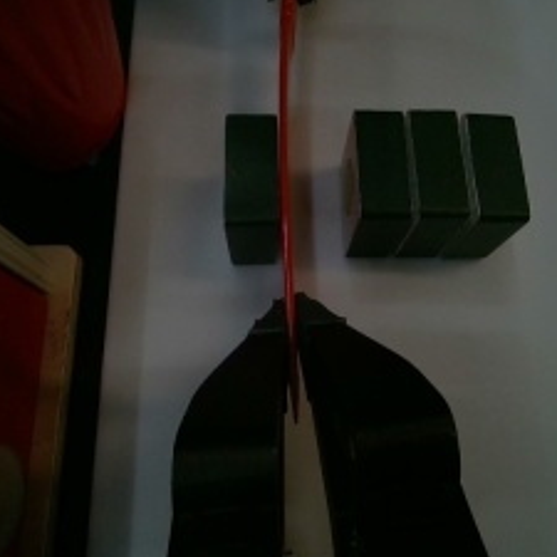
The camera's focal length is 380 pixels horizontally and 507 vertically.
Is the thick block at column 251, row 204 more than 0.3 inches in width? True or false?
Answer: True.
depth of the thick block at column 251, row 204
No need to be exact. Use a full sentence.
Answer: Along the camera's viewing axis, the thick block at column 251, row 204 is 13 centimeters out.
